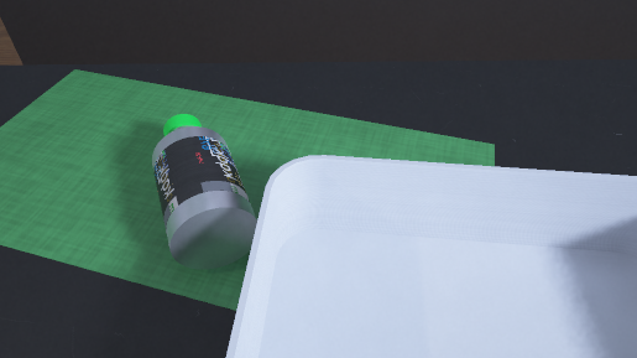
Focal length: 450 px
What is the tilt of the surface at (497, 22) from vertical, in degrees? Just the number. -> 0
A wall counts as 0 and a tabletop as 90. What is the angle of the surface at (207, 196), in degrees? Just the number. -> 88
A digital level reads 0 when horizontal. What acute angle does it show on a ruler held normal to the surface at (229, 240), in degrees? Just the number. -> 0
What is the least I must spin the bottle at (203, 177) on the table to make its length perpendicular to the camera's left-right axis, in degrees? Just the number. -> 23
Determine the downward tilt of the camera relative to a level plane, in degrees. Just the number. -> 43
